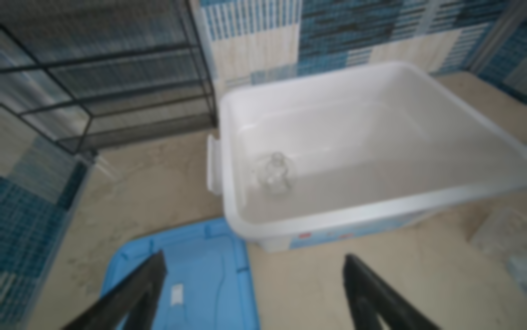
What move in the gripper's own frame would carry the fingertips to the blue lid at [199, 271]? left 87 mm, down 209 mm and forward 138 mm
